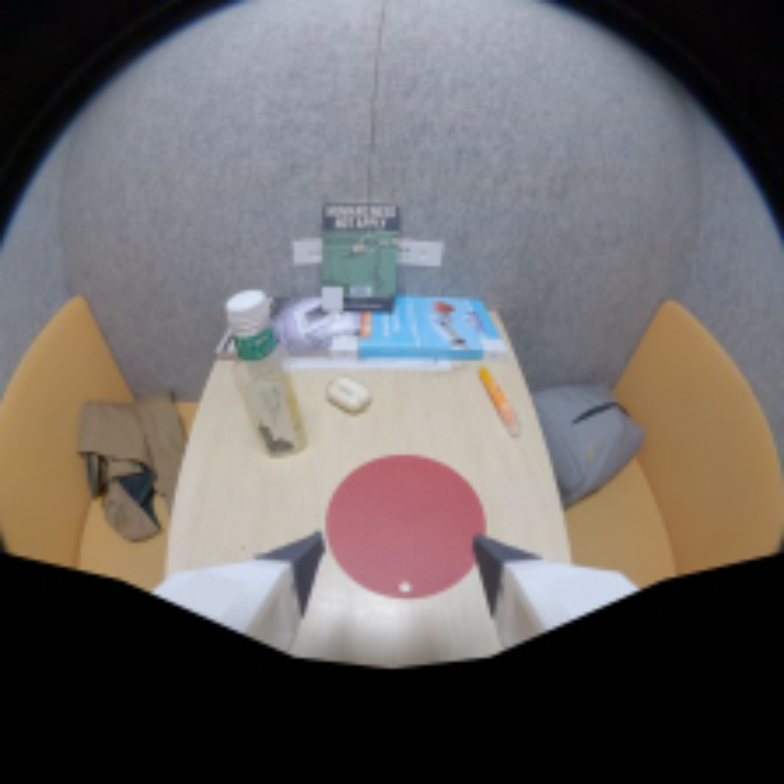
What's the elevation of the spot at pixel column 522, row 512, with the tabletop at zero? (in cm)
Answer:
It's 0.0 cm up.
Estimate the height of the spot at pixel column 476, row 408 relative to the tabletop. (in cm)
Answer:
It's 0.0 cm up.
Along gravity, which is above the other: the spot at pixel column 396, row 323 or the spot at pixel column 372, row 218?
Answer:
The spot at pixel column 372, row 218 is higher.
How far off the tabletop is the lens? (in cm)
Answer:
It's 31.6 cm up.
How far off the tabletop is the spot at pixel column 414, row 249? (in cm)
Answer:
Its height is 13.1 cm.
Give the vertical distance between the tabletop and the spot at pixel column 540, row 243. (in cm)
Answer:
Its height is 18.2 cm.
